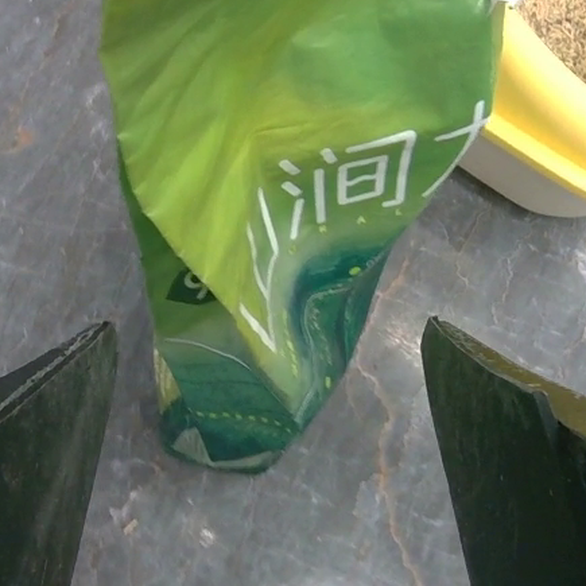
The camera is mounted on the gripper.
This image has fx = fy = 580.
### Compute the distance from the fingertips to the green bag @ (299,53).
73mm

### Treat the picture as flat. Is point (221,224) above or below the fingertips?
above

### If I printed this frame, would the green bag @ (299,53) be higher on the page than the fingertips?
yes

